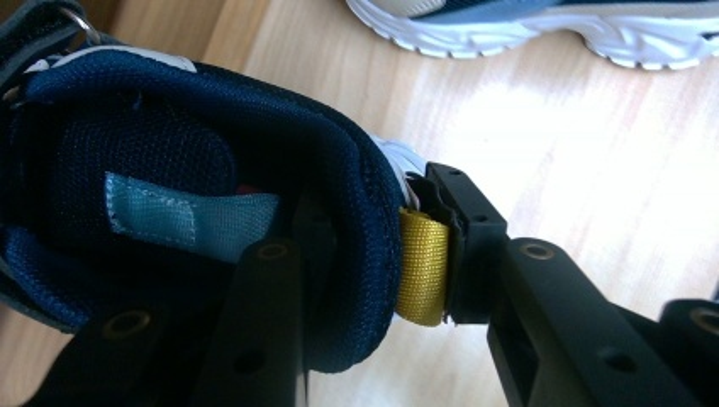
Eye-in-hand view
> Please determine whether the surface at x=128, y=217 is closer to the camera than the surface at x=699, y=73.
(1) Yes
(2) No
1
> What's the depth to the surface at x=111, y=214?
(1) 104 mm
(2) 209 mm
1
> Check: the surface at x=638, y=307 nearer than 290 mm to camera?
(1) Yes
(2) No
1
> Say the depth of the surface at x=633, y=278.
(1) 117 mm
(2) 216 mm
2
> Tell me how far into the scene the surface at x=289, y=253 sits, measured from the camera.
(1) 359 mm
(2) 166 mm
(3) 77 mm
3
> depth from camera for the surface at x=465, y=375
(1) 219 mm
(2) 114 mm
1
